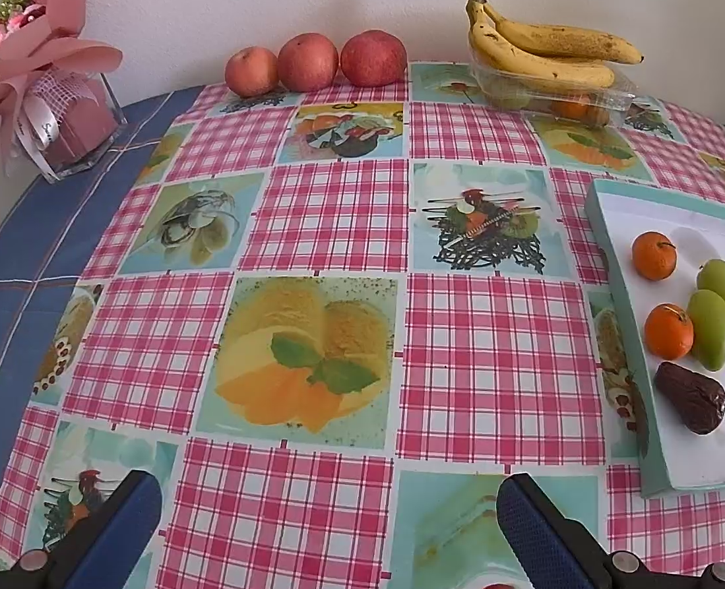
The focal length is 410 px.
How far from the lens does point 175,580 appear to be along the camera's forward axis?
16.3 centimetres

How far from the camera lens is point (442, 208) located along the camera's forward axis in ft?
1.016

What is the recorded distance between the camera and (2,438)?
22.2cm

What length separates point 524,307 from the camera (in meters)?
0.250

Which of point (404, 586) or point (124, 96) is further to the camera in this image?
point (124, 96)

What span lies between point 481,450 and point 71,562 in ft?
0.640

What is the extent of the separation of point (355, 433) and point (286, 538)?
2.71 inches

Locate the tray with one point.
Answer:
[624, 260]

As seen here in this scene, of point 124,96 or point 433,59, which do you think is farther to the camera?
point 124,96

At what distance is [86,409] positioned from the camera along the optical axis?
0.234 m

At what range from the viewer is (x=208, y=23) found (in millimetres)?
463

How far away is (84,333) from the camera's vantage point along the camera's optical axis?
27.6 centimetres

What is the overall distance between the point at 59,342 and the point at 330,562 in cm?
28.4

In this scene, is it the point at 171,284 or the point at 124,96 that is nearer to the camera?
the point at 171,284

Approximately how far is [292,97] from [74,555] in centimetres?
50.1

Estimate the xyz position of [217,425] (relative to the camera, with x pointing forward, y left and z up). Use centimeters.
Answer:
(22.1, 8.6, -7.7)

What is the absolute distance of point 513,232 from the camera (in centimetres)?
28.9

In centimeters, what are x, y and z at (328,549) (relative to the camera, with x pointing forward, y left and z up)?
(17.3, 1.5, -12.6)
